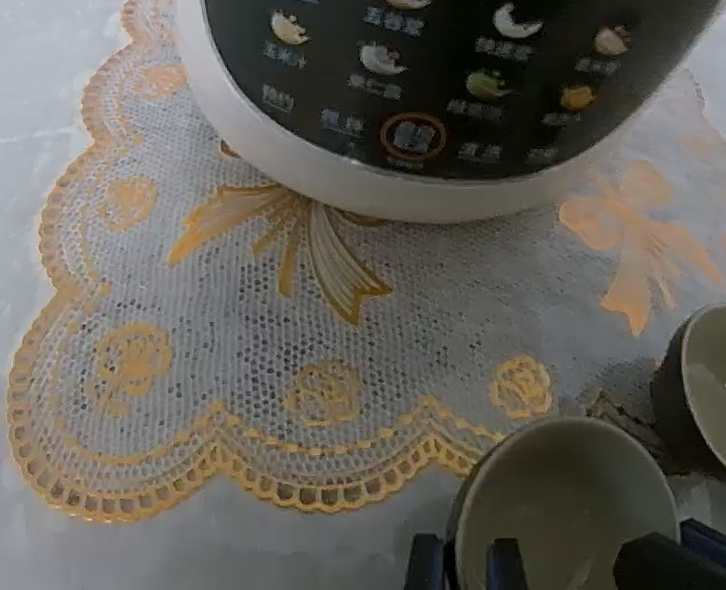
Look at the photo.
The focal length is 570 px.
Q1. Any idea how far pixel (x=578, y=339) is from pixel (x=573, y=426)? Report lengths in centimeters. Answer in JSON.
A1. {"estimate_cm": 6}

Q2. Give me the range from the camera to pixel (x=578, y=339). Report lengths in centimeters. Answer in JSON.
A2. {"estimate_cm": 18}

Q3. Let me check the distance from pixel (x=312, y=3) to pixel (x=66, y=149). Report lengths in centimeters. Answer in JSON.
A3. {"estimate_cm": 12}

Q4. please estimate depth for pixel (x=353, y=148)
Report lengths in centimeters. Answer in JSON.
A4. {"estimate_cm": 14}

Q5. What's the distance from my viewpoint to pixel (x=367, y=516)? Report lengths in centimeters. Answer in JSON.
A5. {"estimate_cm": 14}

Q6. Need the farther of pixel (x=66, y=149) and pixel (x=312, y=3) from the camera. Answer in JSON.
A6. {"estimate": "pixel (x=66, y=149)"}

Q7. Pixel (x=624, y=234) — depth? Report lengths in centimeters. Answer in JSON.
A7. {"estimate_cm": 20}

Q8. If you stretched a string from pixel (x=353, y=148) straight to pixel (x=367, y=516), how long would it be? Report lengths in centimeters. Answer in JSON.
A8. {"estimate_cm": 9}

